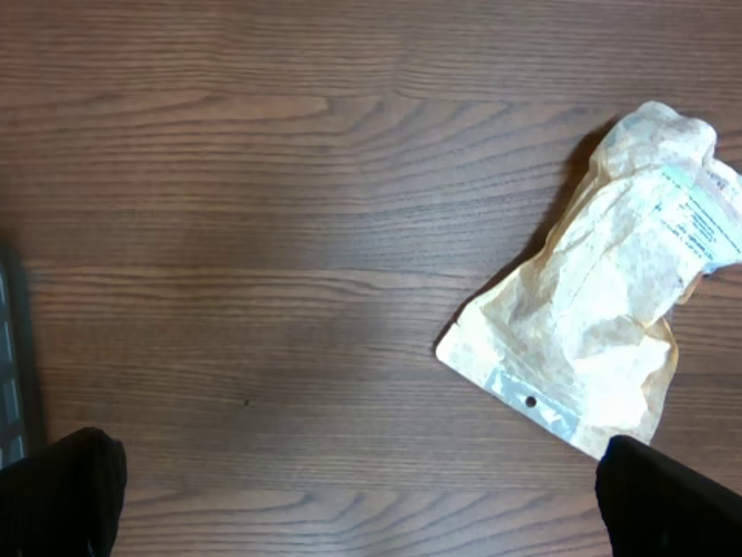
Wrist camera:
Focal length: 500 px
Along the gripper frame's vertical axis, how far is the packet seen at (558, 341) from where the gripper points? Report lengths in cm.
10.9 centimetres down

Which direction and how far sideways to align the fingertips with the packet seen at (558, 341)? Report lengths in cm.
13.4 centimetres right

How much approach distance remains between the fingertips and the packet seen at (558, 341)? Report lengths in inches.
8.2 inches

